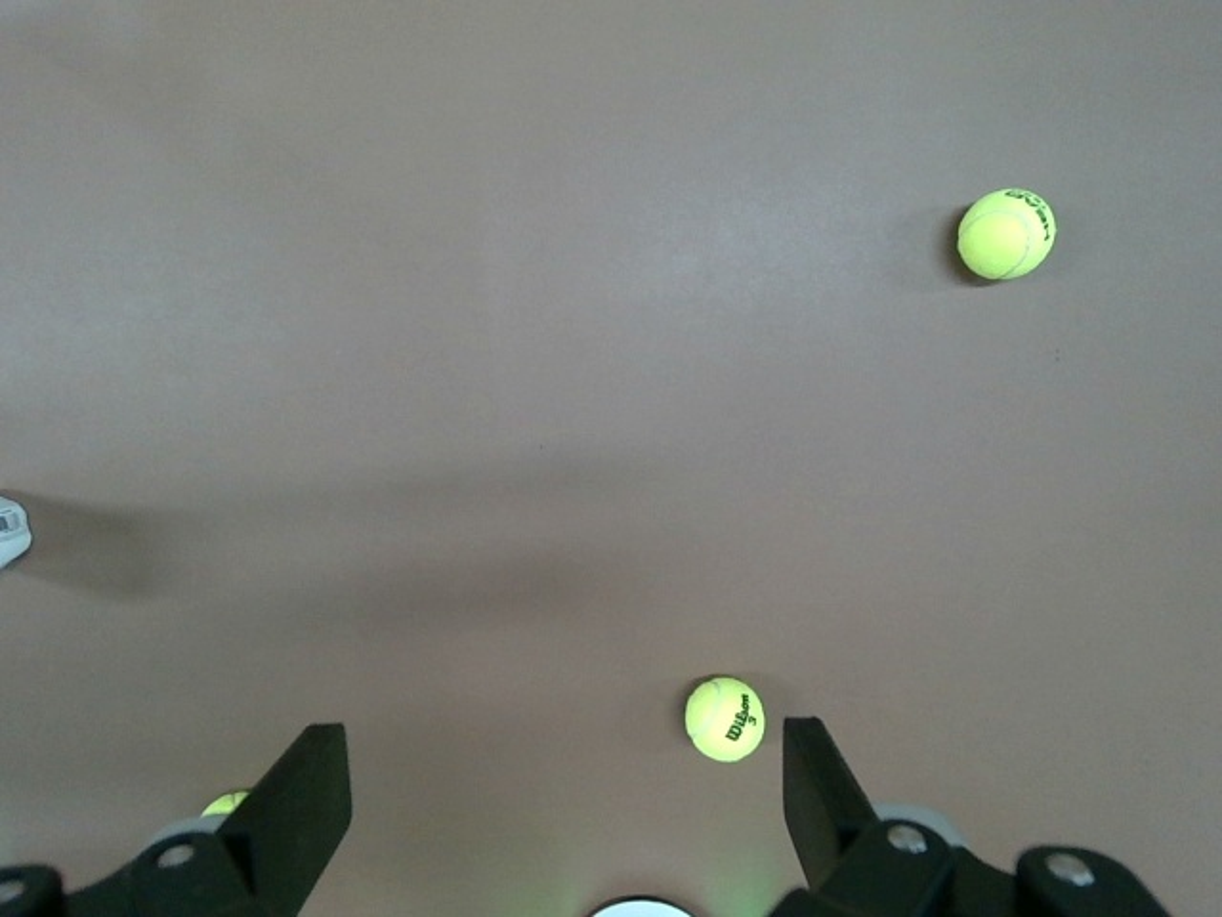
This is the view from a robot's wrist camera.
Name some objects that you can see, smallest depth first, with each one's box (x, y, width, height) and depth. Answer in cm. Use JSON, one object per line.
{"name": "yellow tennis ball", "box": [959, 189, 97, 92], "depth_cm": 54.4}
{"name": "yellow tennis ball", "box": [685, 676, 81, 86], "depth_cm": 61.7}
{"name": "white plastic object", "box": [0, 497, 32, 72], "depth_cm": 64.6}

